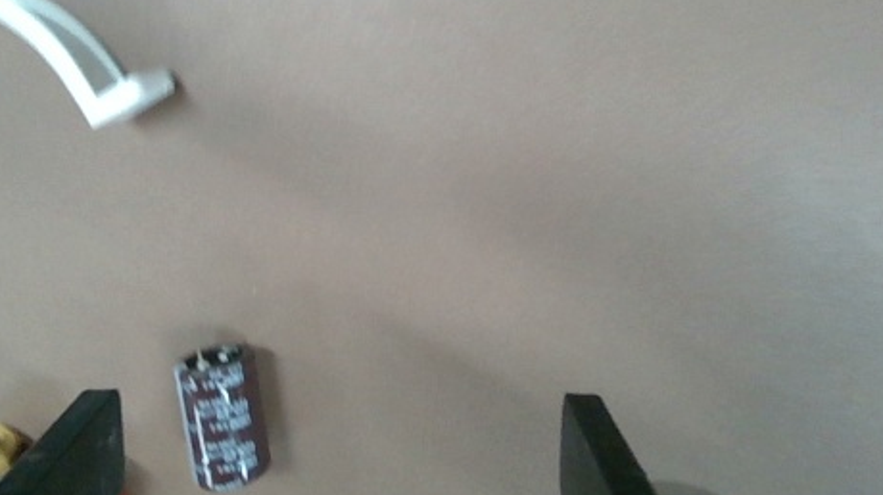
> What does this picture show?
It shows a robot gripper's view of a mostly bare beige surface with a dark printed capacitor and a curved silvery-white object on it.
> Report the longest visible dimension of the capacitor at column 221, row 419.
Estimated 0.053 m.
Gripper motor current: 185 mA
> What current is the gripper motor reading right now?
The gripper motor current reads 185 mA.
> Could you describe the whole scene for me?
A plain, brownish-beige surface fills most of the view, with soft shadows across it. A dark cylindrical capacitor with pale printing lies toward the lower left, and a curved silvery-white piece pokes in at the upper left corner. Two dark gripper fingers show along the bottom edge, with a bit of something yellowish at the far left.
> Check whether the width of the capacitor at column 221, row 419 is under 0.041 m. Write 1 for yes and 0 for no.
1
